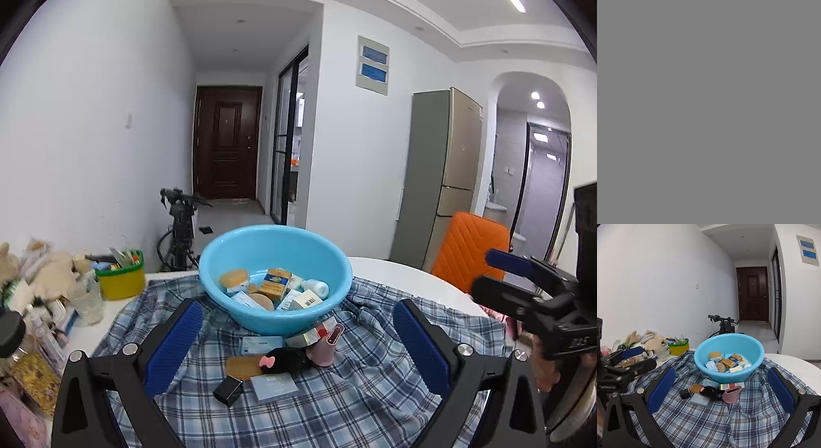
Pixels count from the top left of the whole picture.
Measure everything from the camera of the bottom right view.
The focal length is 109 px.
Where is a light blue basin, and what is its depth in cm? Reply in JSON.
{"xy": [730, 339], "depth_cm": 55.5}
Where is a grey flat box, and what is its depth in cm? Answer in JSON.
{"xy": [700, 400], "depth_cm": 31.1}
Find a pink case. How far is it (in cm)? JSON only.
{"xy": [731, 394], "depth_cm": 29.8}
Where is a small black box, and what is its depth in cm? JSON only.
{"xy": [685, 394], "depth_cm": 32.7}
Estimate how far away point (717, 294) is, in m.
2.025
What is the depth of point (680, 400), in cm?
32.5
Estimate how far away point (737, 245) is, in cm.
195.8
